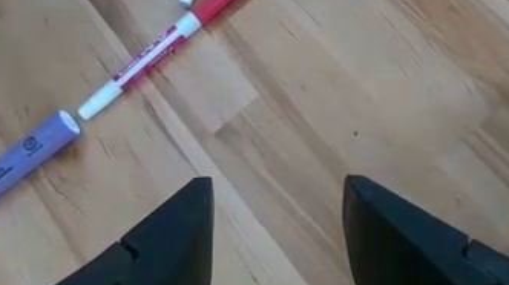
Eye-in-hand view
Which direction, left or right, do you sweep the red-capped marker at pixel <174, 37> to get it closer to the gripper, as the camera sees it? Answer: right
With the gripper at the image centre, which of its sides is less likely to bump the red-capped marker at pixel <174, 37>, left or right? Answer: right
